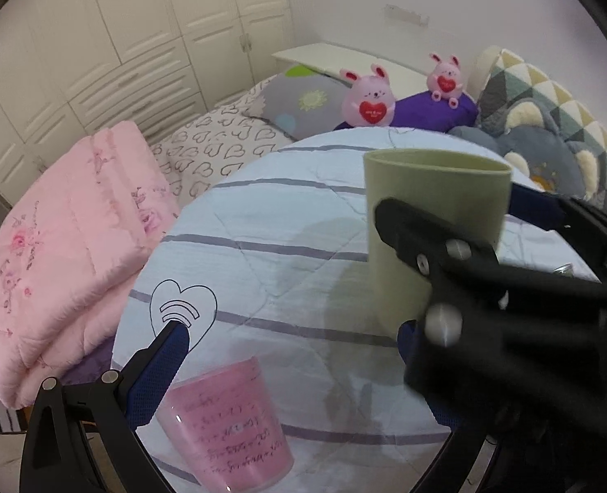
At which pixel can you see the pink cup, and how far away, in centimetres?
(226, 427), 9.0 cm
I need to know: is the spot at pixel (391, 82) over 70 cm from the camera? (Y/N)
Y
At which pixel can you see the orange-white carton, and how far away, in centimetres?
Orange-white carton not found
